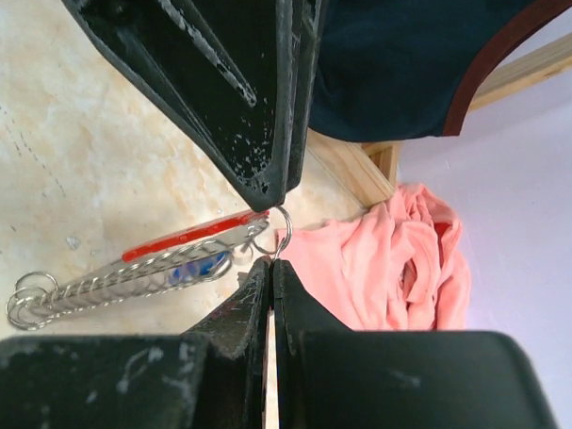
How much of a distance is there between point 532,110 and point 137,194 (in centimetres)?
55.1

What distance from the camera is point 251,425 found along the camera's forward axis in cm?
6.3

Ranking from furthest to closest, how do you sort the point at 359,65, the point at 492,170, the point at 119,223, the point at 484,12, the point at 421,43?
the point at 492,170 → the point at 359,65 → the point at 421,43 → the point at 484,12 → the point at 119,223

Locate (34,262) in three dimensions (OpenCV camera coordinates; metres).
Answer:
(-0.154, 0.030, 0.223)

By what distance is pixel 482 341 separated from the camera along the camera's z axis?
0.034 m

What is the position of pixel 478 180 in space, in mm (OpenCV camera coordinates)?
(303, -53, 580)

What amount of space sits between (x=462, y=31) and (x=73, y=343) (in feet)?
1.202

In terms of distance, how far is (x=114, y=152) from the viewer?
283 millimetres

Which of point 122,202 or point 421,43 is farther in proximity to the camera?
point 421,43

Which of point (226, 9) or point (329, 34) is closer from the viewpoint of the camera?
point (226, 9)

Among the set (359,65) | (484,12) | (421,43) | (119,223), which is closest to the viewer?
(119,223)

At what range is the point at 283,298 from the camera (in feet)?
0.327

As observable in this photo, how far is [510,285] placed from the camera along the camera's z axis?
0.545 metres

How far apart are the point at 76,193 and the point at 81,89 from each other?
0.085 m

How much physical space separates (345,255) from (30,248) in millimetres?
319

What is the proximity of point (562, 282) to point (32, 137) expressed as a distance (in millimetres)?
623

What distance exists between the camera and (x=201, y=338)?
34 millimetres

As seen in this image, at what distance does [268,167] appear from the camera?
116 millimetres

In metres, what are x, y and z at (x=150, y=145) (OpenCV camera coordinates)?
(-0.113, -0.057, 0.308)

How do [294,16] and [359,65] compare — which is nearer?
[294,16]

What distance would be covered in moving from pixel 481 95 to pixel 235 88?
460 mm

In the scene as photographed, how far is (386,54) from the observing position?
1.144 feet

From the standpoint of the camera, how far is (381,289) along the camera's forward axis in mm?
454
